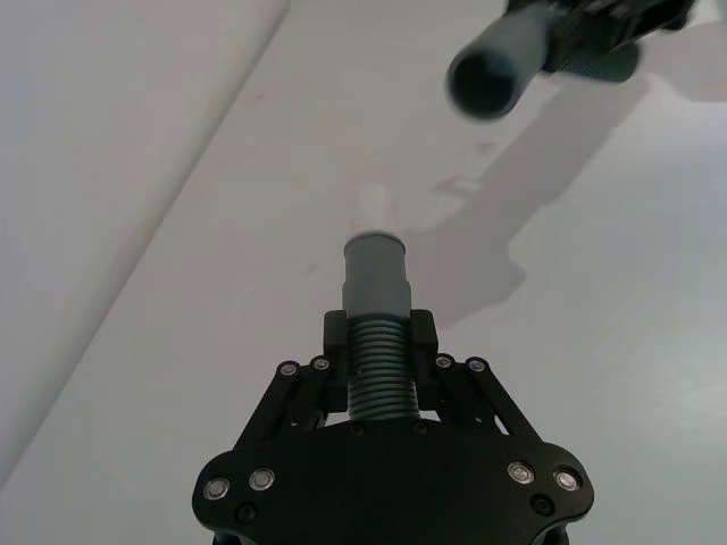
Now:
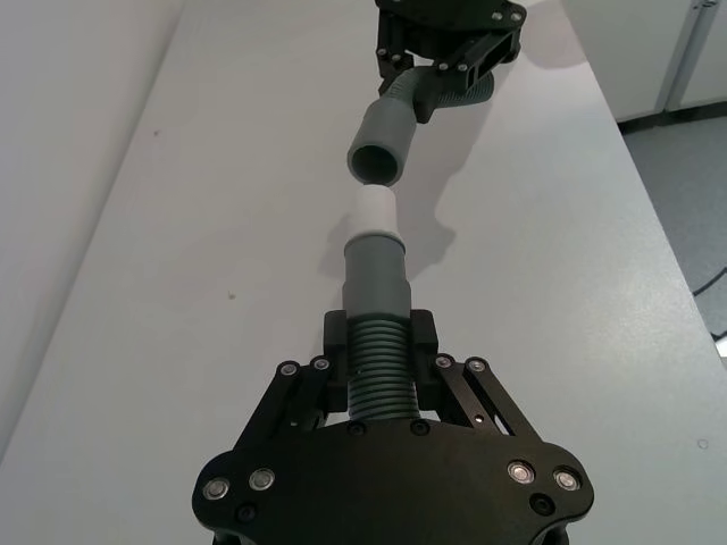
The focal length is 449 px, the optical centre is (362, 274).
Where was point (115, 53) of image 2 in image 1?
[237, 23]
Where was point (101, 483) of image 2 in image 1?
[168, 429]
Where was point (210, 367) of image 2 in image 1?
[290, 336]
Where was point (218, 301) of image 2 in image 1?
[306, 272]
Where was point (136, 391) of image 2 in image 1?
[214, 345]
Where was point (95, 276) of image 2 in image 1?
[188, 228]
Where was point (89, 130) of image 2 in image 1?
[202, 90]
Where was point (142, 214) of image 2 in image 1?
[240, 176]
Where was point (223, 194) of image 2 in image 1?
[322, 169]
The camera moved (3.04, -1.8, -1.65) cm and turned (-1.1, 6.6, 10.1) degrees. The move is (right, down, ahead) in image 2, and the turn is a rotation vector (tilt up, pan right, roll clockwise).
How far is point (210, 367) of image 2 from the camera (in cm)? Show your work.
Same point in image 1: (290, 336)
Lens distortion: small
Without the rotation = (290, 336) rotated by (1.1, -6.6, -10.1) degrees = (248, 345)
Parallax in x = 248 - 210 = 38 px
Pixels from centre = 248 - 362 = -114 px
Depth = (focal length * move right - pixels from centre * move ahead) / parallax = (449 * 3.04 - (-114) * (-1.65)) / 38 = (1364.96 - 188.1) / 38 = 1176.86 / 38 = 31.0 cm
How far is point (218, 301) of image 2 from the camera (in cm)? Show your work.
Same point in image 1: (306, 272)
Lens distortion: small
Without the rotation = (306, 272) rotated by (1.1, -6.6, -10.1) degrees = (252, 278)
Parallax in x = 252 - 218 = 34 px
Pixels from centre = 252 - 362 = -110 px
Depth = (focal length * move right - pixels from centre * move ahead) / parallax = (449 * 3.04 - (-110) * (-1.65)) / 34 = (1364.96 - 181.5) / 34 = 1183.46 / 34 = 34.8 cm
